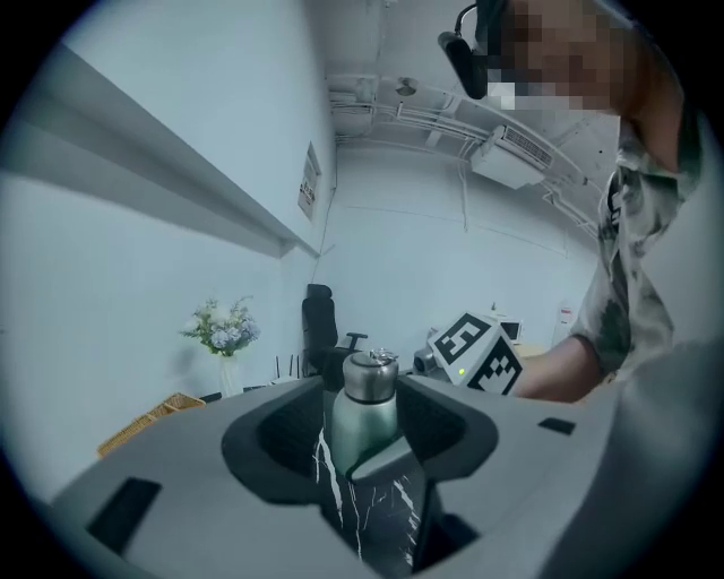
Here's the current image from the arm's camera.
**Which one is more distant from the lens: point (232, 320) or point (301, 167)?**
point (301, 167)

**Which one is more distant from the lens: point (416, 439) or point (425, 300)?**
point (425, 300)

**Which one is more distant from the lens: point (399, 227) or point (247, 235)?**
point (399, 227)

**Depth reading at point (278, 275)? (Unit: centimeters) Digits only.**
126.3

**Estimate the real-world distance between point (278, 275) and point (416, 439). (Unit: centimeters) Digits only.**
138.1

